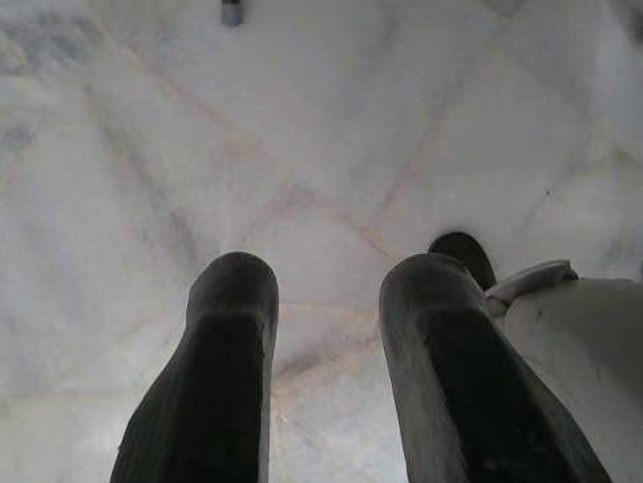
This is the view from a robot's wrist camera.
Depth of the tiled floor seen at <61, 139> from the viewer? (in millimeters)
644 mm.

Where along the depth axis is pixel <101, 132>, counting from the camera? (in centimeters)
63.8 cm.

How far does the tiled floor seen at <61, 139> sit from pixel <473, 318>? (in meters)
0.673 m.

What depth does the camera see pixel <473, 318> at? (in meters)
0.077 m.

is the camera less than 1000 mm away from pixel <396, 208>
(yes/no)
Yes.

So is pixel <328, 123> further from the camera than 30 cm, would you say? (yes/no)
Yes.

